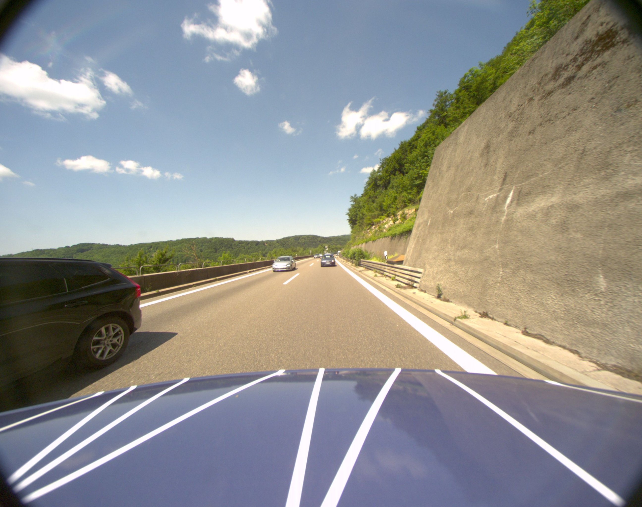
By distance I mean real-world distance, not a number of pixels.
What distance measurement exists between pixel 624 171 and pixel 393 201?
50391 mm

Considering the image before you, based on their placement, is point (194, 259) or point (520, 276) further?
point (194, 259)

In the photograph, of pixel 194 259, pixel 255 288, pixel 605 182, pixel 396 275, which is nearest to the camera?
pixel 605 182

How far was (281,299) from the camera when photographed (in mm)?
8335

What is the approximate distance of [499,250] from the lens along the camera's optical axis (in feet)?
15.2

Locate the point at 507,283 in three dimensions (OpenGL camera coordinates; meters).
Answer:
(3.46, -0.52, -4.23)

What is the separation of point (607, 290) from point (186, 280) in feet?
47.6

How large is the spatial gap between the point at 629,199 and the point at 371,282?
9582mm

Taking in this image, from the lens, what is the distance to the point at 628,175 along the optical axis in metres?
2.84

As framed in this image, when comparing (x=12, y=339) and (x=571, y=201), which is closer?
(x=12, y=339)

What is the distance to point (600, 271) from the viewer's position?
2.85 m

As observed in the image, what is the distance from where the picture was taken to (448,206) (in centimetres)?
734

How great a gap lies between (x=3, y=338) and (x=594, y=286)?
22.2 feet

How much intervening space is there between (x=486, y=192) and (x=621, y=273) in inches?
135

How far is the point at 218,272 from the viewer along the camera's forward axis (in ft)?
52.3

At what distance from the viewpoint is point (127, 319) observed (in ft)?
11.9

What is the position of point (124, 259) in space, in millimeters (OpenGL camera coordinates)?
(-12161, -211, -13881)

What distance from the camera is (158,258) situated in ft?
53.8

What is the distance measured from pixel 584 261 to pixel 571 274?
0.22m

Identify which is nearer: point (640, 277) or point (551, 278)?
point (640, 277)

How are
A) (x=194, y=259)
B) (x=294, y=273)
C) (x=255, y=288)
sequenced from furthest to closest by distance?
(x=194, y=259) → (x=294, y=273) → (x=255, y=288)

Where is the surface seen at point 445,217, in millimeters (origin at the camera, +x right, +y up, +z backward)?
(3992, 1243, -7278)

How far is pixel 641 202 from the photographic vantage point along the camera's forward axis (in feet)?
8.55
